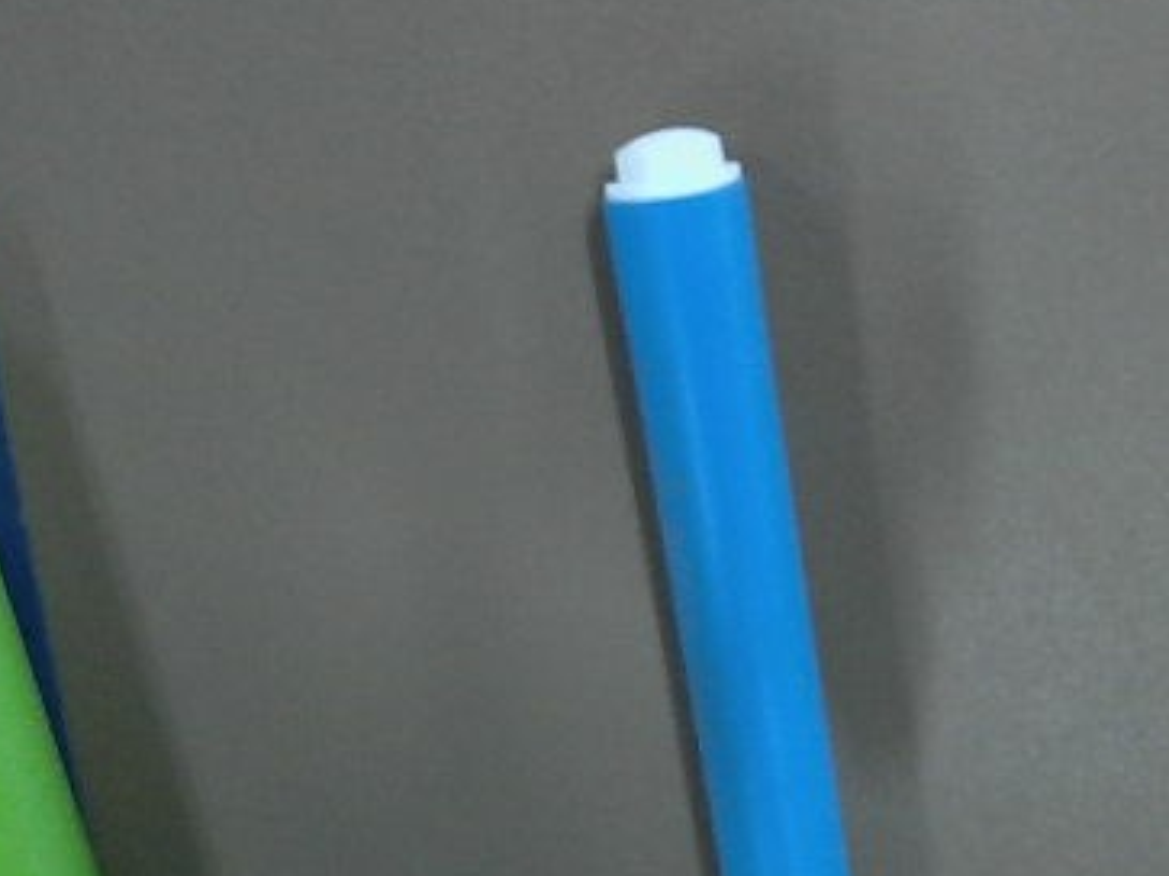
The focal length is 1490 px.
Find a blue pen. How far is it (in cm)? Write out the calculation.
Position in the image: (681, 233)
Opposite edges: (681, 635), (808, 613)
Apparent span = sqrt((808 - 681)**2 + (635 - 613)**2) = 129 px
Actual span ~ 1.5 cm
Depth = focal length * actual span / apparent span = 1490 * 1.5 / 129 = 17.3 cm
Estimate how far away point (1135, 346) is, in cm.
17.9
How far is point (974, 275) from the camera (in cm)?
17.6
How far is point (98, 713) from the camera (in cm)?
18.1
